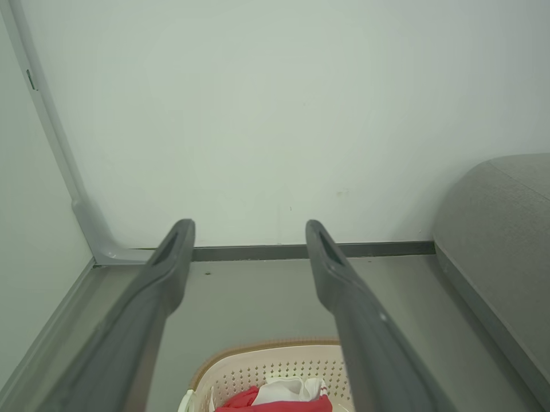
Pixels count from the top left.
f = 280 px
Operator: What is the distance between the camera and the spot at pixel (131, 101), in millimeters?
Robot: 535mm from the camera.
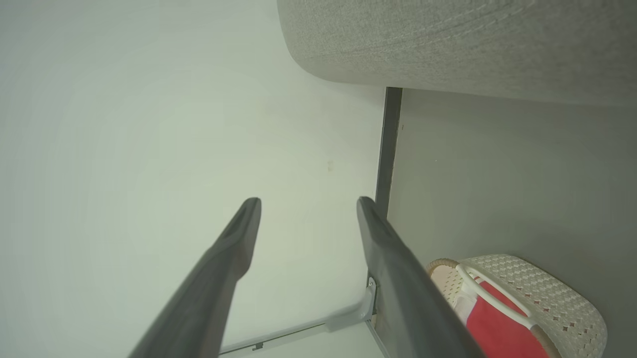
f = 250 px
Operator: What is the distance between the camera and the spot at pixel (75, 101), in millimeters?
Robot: 432mm from the camera.
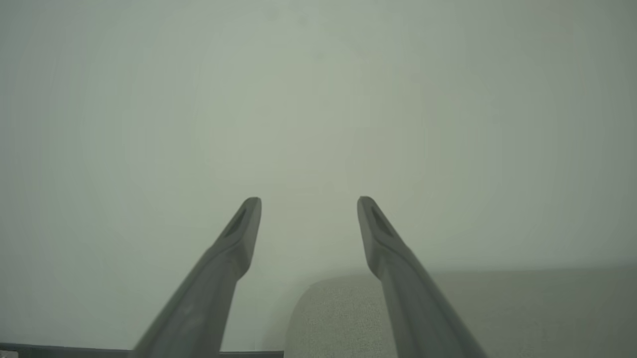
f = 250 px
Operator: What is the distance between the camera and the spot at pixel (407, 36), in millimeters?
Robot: 363mm from the camera.
